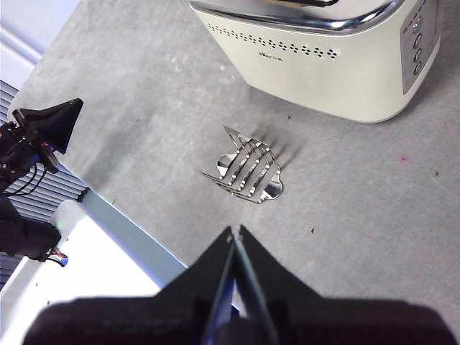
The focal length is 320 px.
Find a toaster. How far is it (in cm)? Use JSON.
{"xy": [347, 59], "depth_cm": 29.3}
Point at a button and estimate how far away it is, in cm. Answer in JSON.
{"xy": [419, 36], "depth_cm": 30.3}
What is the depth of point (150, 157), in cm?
56.3
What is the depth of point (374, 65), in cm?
29.8
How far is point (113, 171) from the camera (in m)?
0.592
